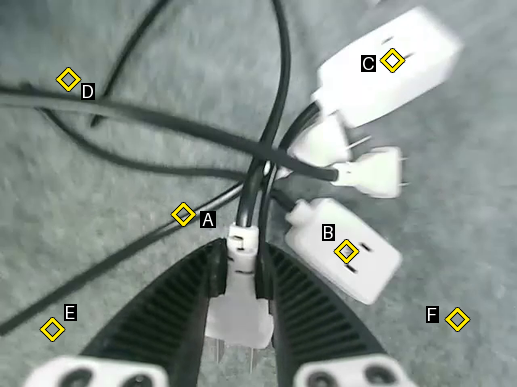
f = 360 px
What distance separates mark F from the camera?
~208 mm
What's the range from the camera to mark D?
~156 mm
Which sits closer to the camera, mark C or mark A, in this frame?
mark C
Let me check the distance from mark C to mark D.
~136 mm
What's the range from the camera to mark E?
~173 mm
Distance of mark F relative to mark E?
~213 mm
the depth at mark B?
~169 mm
